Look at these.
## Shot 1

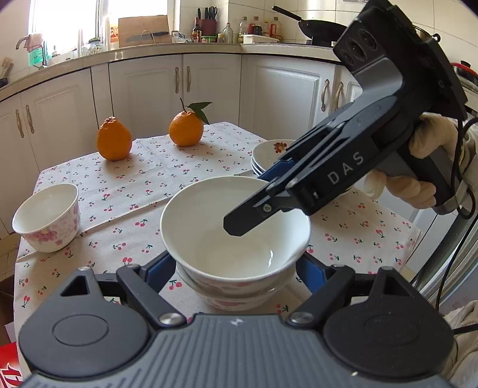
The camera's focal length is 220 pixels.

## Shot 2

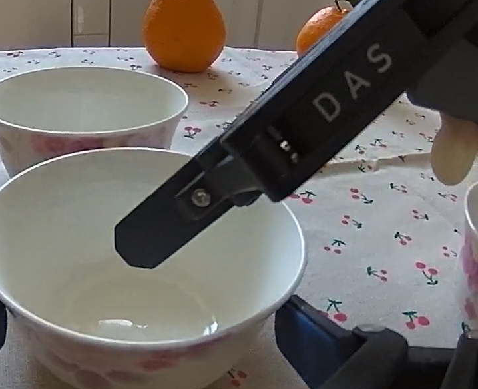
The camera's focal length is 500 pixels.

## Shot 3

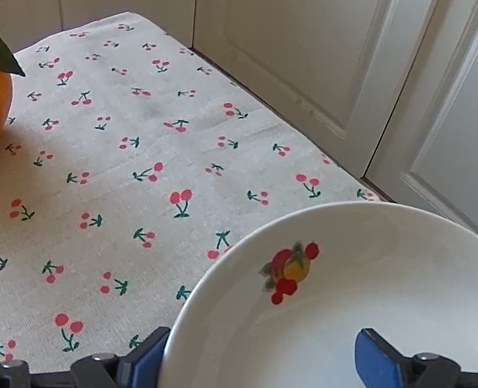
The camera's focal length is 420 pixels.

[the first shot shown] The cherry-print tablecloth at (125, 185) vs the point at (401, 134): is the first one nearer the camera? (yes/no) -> no
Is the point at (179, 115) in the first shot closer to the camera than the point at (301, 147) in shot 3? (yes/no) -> no
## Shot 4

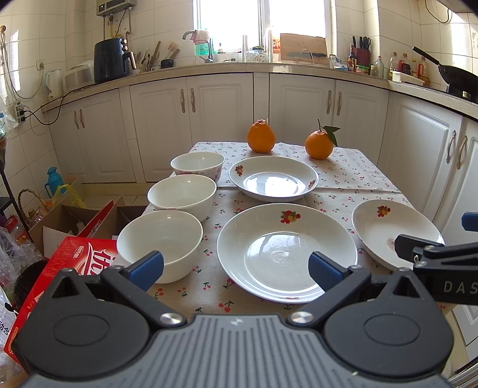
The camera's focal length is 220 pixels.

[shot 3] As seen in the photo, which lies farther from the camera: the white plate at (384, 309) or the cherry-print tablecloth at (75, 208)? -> the cherry-print tablecloth
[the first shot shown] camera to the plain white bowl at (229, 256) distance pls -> 18.6 cm
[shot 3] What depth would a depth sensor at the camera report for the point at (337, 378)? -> 14.8 cm
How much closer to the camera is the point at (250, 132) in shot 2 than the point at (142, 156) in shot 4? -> 127.5 cm
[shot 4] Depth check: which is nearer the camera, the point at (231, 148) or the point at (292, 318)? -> the point at (292, 318)
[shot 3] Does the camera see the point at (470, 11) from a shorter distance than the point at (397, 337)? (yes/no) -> no
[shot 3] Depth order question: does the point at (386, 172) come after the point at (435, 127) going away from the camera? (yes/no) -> yes
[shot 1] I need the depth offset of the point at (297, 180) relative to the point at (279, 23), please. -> -117.3 cm
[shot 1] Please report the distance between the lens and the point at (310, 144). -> 19.0 cm
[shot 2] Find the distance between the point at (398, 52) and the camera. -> 10.4 cm
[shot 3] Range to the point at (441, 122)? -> 67.8 cm
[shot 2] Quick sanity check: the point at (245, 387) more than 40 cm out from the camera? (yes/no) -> no
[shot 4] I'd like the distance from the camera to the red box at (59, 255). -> 46.5 cm
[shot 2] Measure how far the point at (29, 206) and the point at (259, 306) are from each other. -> 9.1 cm
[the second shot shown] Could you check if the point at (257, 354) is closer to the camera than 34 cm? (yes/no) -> yes
